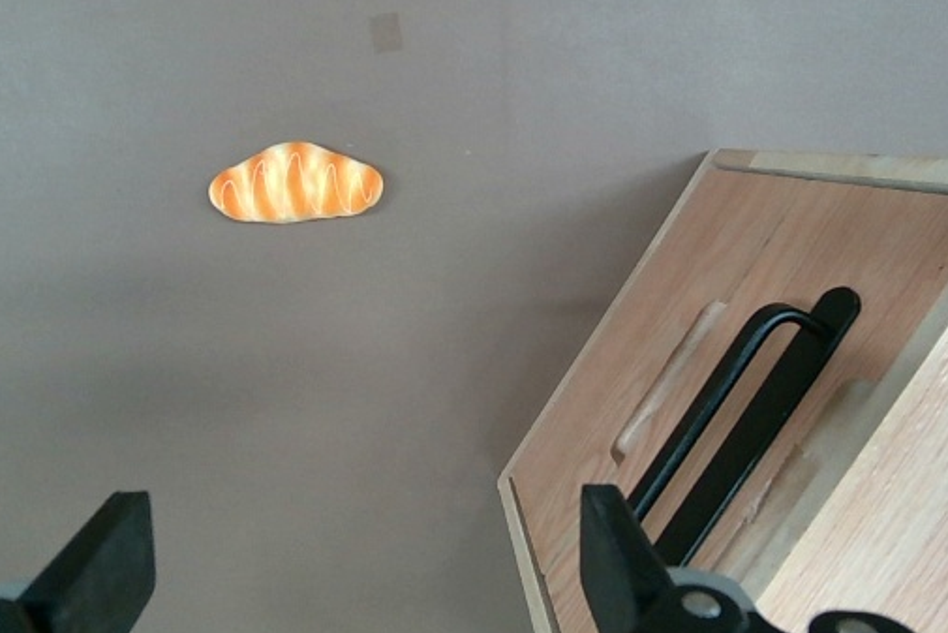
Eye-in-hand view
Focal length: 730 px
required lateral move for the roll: left
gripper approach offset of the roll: 42 centimetres
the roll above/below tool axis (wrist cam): 2 centimetres up
